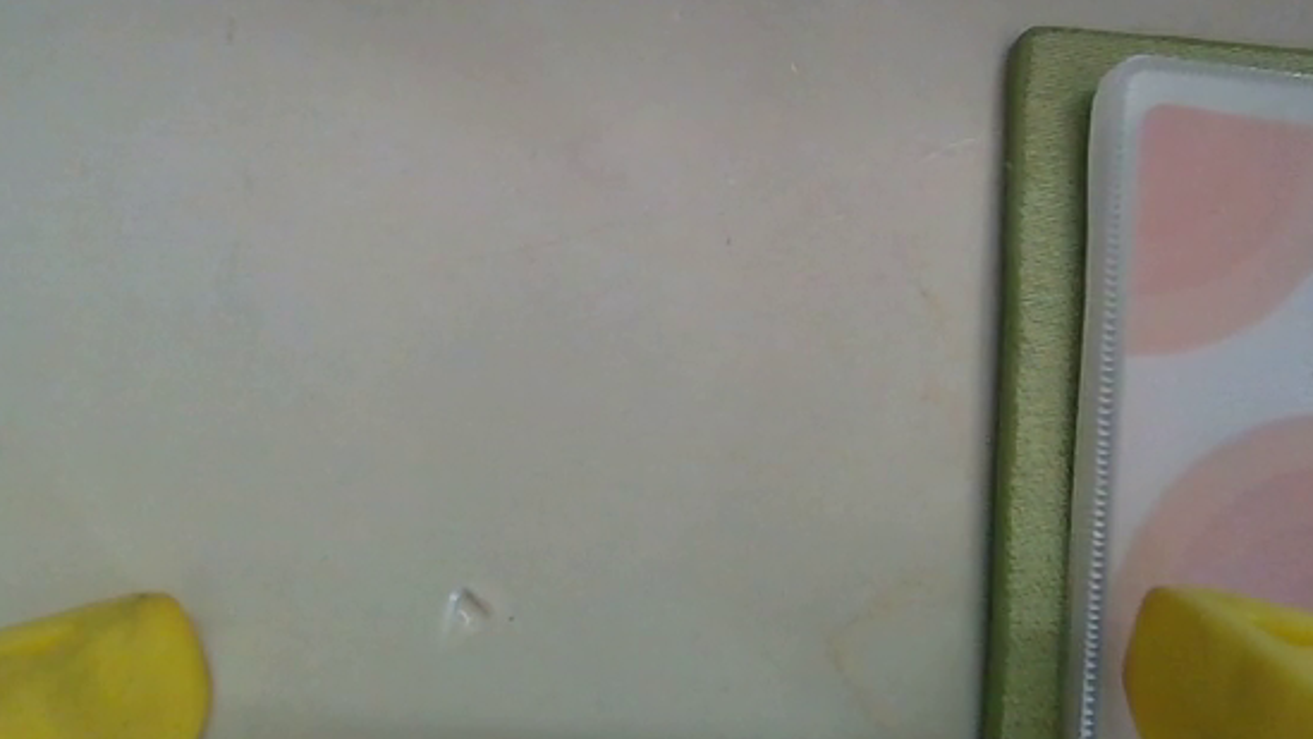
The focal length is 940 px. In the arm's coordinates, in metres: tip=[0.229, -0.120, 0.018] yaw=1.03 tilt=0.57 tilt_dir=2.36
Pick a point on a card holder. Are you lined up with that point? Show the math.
Card holder: at (1041, 438)
Spot straight below the gripper: (646, 624)
Offset right in the picture ≈ 0.046 m
Offset up in the picture ≈ 0.019 m
Picture right, in the arm's axes = (cos(yaw), sin(yaw)) = (cos(1.03), sin(1.03)) = (0.515, 0.857)
Picture up, in the arm's axes = (-sin(yaw), cos(yaw)) = (-0.857, 0.515)
Move = offset right · picture right + offset up · picture up = 0.046 · (0.515, 0.857) + 0.019 · (-0.857, 0.515) = (0.007, 0.049) m
Target = tip + move = (0.229, -0.120) + (0.007, 0.049) = (0.236, -0.071) m
Length of the move = √(0.007² + 0.049²) = 0.049 m
Lined up (within 0.02 m)? 0.049 ≥ 0.02, so no
